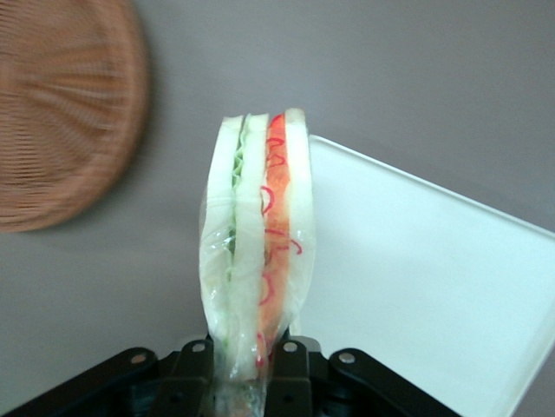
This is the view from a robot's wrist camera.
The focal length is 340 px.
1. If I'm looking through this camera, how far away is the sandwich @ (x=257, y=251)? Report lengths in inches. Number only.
5.4
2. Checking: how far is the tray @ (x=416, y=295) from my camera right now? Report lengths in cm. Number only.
38.3
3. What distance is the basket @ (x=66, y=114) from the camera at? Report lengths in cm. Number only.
33.5
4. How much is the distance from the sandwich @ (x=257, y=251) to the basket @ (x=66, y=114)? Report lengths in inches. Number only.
12.1
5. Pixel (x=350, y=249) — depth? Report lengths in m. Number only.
0.373
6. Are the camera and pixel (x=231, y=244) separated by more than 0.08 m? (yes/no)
Yes.
